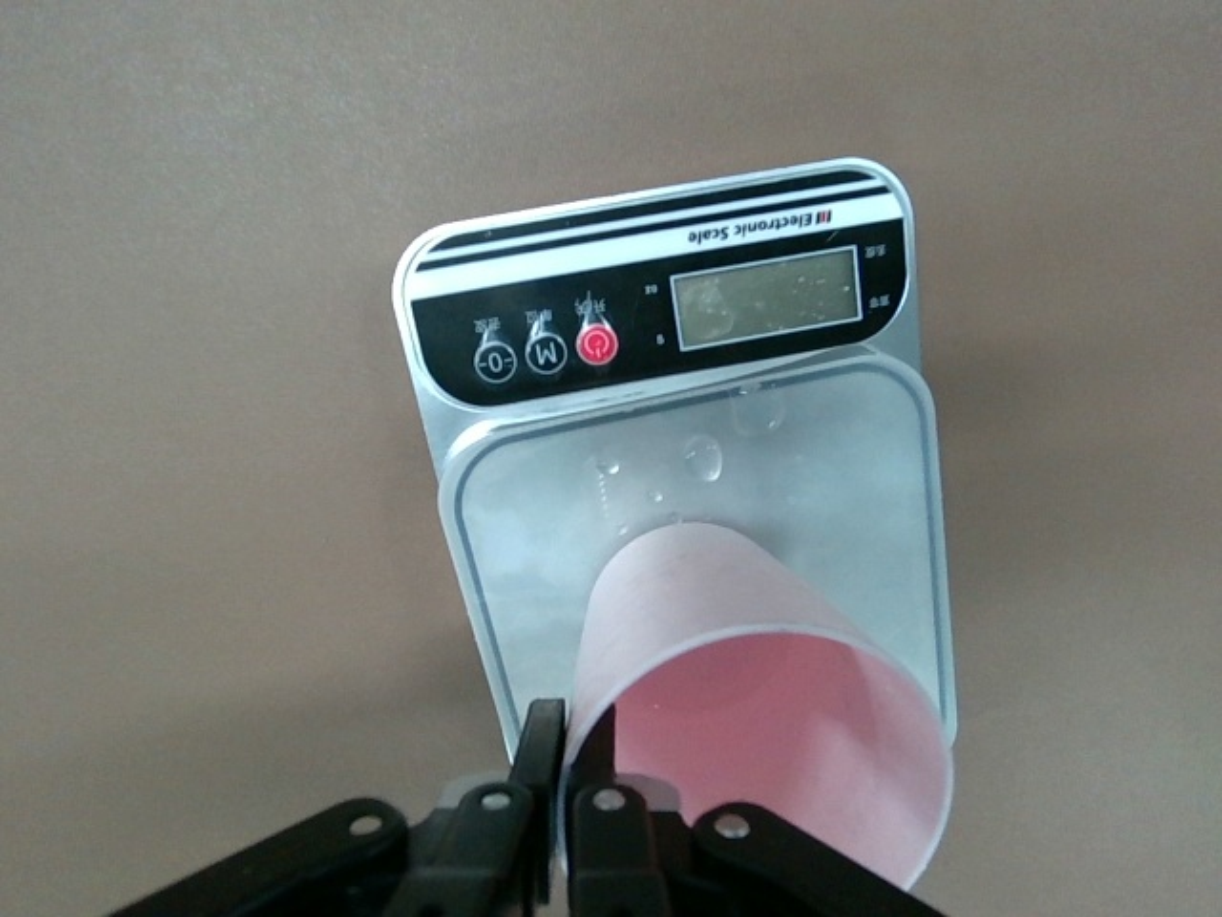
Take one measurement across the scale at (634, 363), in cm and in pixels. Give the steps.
Real size ≈ 14.3 cm
Opposite edges: (440, 498), (936, 444)
Apparent size = sqrt((936 - 440)^2 + (498 - 444)^2) = 499 px
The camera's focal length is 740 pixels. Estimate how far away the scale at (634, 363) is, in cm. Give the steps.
Distance = focal length * real size / apparent size = 740 * 14.3 / 499 = 21.2 cm
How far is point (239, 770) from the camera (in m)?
0.263
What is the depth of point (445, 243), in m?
0.200
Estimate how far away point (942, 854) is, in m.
0.307
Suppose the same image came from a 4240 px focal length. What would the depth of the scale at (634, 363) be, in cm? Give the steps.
Distance = focal length * real size / apparent size = 4240 * 14.3 / 499 = 121.5 cm
